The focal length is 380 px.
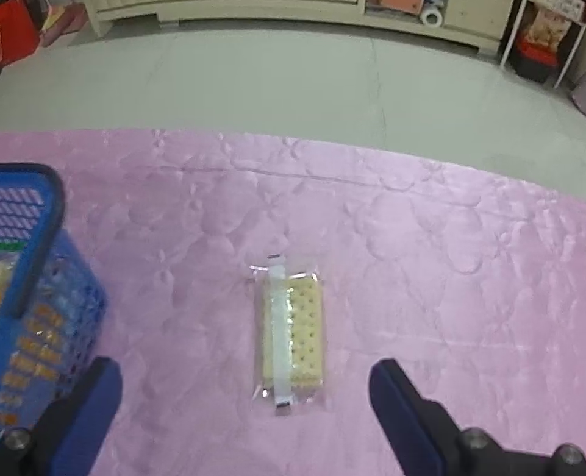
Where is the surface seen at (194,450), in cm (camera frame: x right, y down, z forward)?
(-6.3, 14.3, 21.6)

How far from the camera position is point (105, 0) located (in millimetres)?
1164

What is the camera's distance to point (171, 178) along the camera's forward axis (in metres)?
0.33

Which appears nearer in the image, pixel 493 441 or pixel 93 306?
pixel 493 441

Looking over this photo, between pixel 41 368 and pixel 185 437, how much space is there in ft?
0.35

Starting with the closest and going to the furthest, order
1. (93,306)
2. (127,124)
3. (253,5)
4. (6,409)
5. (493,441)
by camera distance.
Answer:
(493,441) < (6,409) < (93,306) < (127,124) < (253,5)

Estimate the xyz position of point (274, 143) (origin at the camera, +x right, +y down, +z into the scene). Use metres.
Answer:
(-0.016, -0.092, 0.355)

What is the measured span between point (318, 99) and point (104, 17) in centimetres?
102.0

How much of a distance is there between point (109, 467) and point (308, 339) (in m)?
0.17

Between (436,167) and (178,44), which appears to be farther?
(178,44)

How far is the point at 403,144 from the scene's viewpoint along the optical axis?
3.208 feet

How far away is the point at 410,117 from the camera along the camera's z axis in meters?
1.04

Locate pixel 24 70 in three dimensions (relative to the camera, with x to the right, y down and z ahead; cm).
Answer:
(-118.2, -80.1, 125.1)

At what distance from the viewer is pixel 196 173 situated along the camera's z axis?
0.34 meters

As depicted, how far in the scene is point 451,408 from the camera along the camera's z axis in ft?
0.77

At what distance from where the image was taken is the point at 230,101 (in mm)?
1051

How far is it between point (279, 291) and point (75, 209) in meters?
0.21

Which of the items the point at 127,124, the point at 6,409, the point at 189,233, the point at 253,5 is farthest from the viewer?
the point at 253,5

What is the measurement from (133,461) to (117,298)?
0.13 m

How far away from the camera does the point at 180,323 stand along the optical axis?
0.26 meters

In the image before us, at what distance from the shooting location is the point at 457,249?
0.30m

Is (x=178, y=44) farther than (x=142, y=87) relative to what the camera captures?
Yes

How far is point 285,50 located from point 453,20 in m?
0.67
